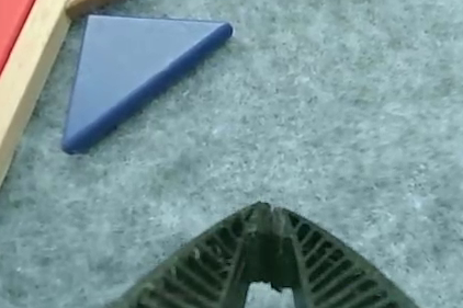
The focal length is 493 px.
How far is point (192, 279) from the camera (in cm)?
9.4
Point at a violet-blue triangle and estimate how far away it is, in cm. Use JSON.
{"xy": [128, 70], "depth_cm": 15.7}
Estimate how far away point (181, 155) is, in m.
0.158
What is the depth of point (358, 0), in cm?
18.2
